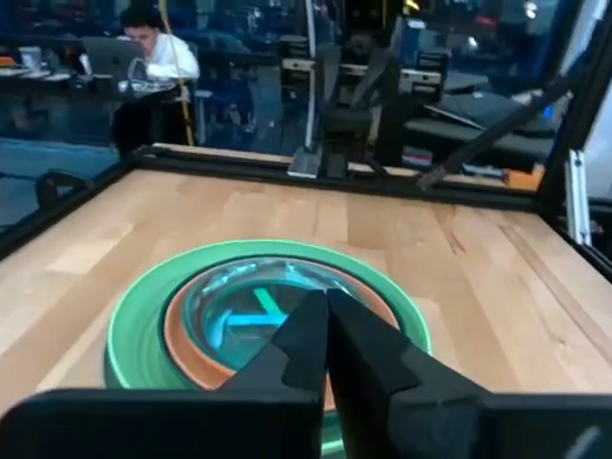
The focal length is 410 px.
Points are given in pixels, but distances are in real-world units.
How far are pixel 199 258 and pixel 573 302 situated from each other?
1.335ft

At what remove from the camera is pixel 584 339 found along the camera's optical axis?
409 millimetres

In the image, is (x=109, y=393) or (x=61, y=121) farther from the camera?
(x=61, y=121)

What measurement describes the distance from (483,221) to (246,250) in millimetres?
413

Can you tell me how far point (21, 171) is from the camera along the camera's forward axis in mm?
2742

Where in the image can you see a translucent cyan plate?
[242,313]

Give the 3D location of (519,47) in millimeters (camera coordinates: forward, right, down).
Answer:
(3118, 1568, -1339)

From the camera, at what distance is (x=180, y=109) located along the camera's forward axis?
2.26 meters

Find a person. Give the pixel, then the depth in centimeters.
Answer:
[160, 58], 215.7 centimeters

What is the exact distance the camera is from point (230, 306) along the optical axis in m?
0.34

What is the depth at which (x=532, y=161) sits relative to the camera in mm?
913

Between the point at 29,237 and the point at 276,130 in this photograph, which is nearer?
the point at 29,237

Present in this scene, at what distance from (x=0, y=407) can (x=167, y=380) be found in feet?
0.40

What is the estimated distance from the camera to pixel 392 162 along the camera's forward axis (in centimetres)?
109.1

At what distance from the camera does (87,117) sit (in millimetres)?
3209

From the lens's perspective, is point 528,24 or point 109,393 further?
point 528,24

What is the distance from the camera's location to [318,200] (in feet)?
2.18

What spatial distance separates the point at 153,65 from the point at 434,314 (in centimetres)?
215.9

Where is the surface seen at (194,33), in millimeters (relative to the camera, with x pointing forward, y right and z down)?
(3075, -846, -1477)
